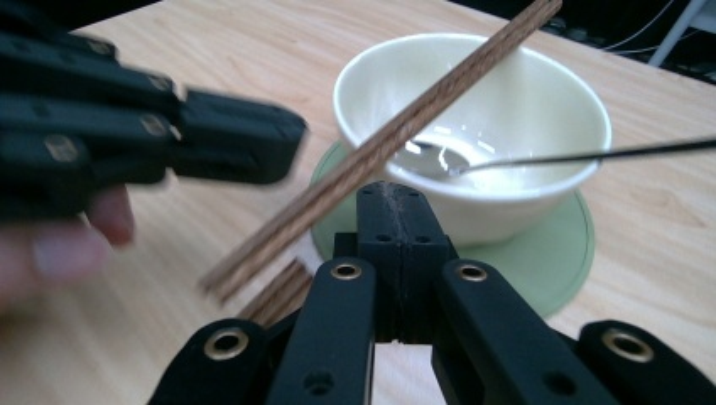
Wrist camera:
1. How far into the scene is the strip at (380, 144), counting from the camera in inches?
Approximately 5.2 in.
2. When you look at this photo, can you tell me which of the two, the spoon at (556, 161) or pixel (708, 279), is positioned farther away from the camera that took it?
It's pixel (708, 279).
3. What's the camera's distance to pixel (444, 91) in inches?
About 6.0 in from the camera.
4. Estimate the distance from the camera to pixel (450, 361). In inches, please.
2.8 in from the camera.
5. From where this photo was taken, how far away is pixel (350, 71) in inches?
It's roughly 7.0 in from the lens.
6. Tell me the distance from the camera to pixel (637, 306). In inches, please.
That's 6.9 in.
